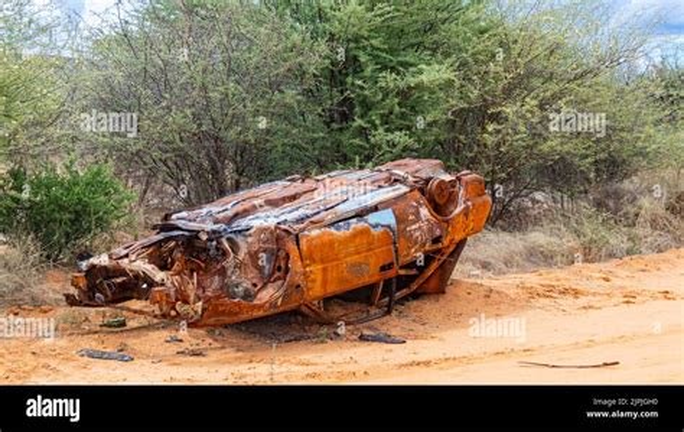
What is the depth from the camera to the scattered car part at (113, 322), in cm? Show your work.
Edges: (99, 324), (126, 322)
Actual size parallel to the image plane ≈ 29.8 cm
Size in the image = √((126 - 99)² + (324 - 322)²) = 27 px
Focal length ≈ 830 px
Depth = focal length × actual size / size in the image = 830 × 29.8 / 27 = 916.1 cm
